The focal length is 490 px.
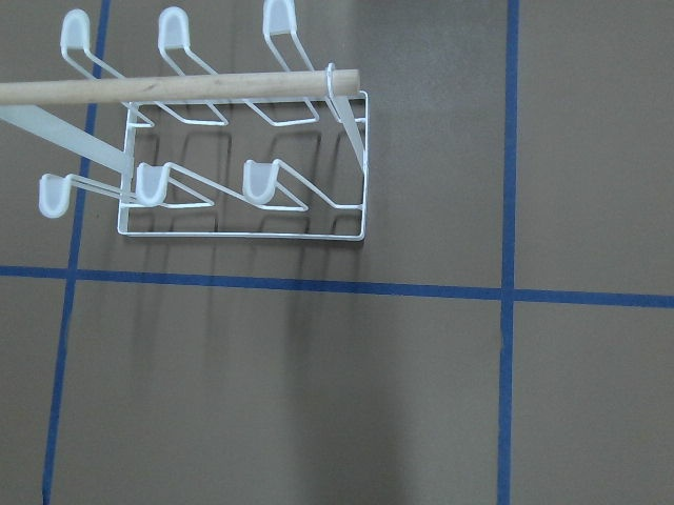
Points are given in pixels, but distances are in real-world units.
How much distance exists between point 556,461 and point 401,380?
0.439 ft

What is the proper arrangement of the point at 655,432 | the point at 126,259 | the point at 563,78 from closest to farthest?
1. the point at 655,432
2. the point at 563,78
3. the point at 126,259

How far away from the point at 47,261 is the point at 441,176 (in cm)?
38.1

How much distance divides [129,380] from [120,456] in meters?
0.067

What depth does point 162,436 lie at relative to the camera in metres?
0.432

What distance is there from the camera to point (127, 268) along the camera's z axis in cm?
45.6

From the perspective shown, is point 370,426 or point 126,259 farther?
point 126,259

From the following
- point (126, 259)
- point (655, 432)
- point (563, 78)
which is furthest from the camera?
point (126, 259)

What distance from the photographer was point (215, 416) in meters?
0.427

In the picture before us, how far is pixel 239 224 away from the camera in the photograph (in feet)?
1.454

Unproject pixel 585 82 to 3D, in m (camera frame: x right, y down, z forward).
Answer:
(0.209, -0.143, 0.412)

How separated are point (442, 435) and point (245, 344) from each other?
0.600 ft

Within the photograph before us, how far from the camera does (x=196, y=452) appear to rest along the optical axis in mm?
425

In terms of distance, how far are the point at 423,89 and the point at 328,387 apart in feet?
0.898

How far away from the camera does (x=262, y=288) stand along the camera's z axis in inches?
17.08

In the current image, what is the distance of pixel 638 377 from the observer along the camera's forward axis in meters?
0.379

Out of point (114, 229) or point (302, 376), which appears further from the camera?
point (114, 229)

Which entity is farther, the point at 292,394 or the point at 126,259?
the point at 126,259

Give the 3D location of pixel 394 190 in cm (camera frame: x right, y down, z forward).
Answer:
(4.9, -5.3, 42.6)

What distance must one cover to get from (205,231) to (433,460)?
0.278 m

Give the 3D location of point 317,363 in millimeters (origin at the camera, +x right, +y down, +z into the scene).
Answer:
(-18, 97, 419)

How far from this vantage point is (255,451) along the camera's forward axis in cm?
41.8

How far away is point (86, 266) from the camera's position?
0.462 meters
